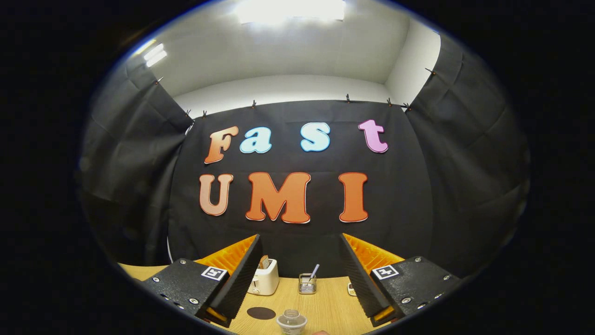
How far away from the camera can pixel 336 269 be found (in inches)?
23.06

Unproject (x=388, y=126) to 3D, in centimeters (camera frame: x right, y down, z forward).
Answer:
(57.5, -35.4, 84.3)

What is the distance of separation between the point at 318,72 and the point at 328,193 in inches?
75.98

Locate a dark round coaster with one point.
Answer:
[261,312]

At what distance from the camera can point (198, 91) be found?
165.4 cm

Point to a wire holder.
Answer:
[307, 283]

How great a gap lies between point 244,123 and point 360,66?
6.035 feet

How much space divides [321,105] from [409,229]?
40.55 inches

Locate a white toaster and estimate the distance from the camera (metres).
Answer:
(263, 279), 0.374 metres

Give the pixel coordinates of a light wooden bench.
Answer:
[325, 302]

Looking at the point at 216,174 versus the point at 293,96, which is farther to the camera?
the point at 293,96

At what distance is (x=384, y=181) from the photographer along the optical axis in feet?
2.319

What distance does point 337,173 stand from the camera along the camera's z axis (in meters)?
0.743

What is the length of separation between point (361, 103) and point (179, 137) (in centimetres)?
145.9

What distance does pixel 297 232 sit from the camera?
2.178 feet

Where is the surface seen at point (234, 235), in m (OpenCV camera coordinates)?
(-0.352, 0.375, 0.687)

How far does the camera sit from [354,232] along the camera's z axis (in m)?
0.635

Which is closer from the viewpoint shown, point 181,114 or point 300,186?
point 300,186

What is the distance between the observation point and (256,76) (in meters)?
1.638

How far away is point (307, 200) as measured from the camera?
0.709 meters

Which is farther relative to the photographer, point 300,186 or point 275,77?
point 275,77

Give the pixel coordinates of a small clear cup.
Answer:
(291, 320)
